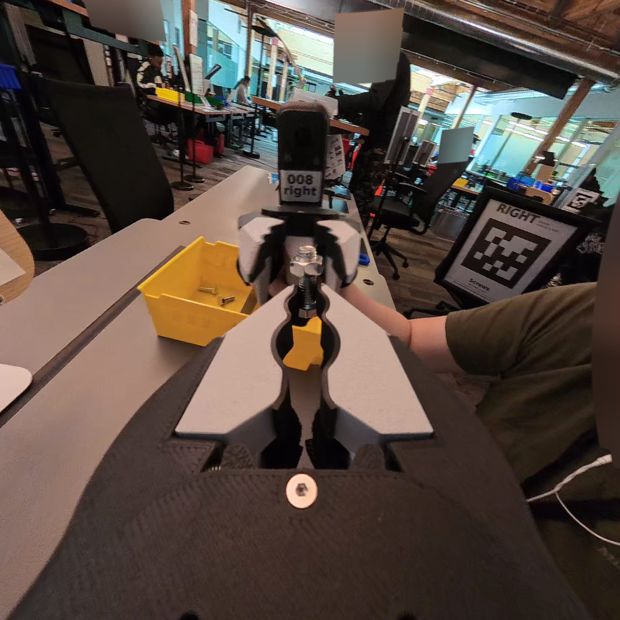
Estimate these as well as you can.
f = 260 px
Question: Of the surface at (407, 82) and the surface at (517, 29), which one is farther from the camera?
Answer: surface at (517, 29)

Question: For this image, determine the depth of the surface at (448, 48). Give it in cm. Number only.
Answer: 474

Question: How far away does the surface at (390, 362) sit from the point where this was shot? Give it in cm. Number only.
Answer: 8

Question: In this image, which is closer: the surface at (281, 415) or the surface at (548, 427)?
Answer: surface at (281, 415)

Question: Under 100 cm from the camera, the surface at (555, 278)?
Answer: nope

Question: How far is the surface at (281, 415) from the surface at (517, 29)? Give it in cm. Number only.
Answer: 699

